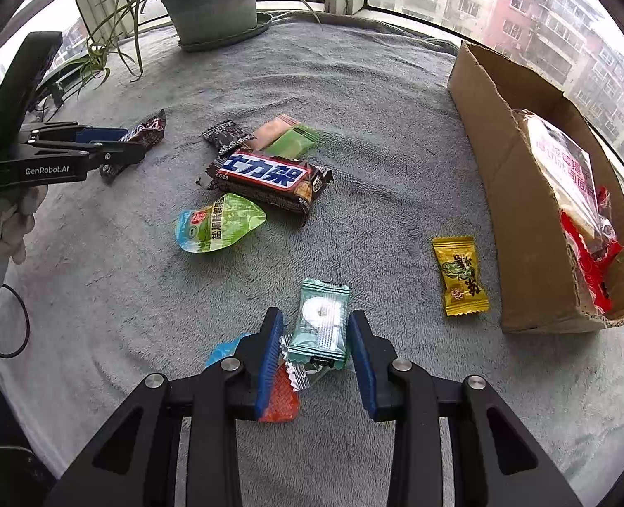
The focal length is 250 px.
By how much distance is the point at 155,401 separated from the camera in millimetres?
54

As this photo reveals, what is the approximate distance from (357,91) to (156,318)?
0.784 feet

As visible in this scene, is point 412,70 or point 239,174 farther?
point 412,70

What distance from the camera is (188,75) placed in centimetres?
22.4

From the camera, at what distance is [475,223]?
145mm

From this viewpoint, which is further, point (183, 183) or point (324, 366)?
point (183, 183)

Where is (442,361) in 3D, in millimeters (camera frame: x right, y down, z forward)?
(71, 59, 116)

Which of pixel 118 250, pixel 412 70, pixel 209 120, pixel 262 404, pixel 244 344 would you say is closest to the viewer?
pixel 262 404

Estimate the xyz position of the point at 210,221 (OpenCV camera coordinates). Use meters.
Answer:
(-0.054, -0.017, 0.127)

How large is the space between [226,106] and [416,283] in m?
0.209

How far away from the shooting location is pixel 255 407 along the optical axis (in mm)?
63

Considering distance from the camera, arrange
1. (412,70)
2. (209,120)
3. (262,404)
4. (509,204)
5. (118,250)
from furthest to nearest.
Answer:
(412,70) > (209,120) > (118,250) > (509,204) > (262,404)

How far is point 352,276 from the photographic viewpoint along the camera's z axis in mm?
134

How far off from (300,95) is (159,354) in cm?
22.3

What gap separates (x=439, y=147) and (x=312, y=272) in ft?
0.460

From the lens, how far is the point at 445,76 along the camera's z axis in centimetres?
21.5

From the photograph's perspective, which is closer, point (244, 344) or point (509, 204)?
point (244, 344)

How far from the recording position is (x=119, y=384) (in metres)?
0.111

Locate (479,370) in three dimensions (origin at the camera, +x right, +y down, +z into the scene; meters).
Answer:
(0.096, 0.067, 0.112)

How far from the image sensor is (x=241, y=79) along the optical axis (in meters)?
0.210

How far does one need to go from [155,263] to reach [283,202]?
9.1cm

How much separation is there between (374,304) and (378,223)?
4.8cm

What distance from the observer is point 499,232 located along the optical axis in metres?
0.132
